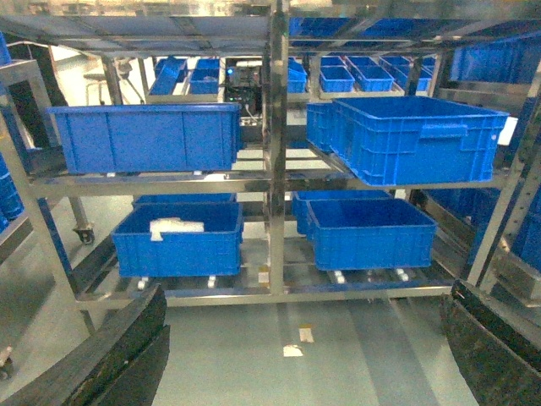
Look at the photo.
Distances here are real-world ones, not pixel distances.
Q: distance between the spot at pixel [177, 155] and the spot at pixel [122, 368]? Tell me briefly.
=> Somewhere around 2.9 ft.
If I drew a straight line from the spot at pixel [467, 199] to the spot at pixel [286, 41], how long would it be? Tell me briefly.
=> It comes to 3.6 ft.
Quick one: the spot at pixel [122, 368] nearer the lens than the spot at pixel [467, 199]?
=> Yes.
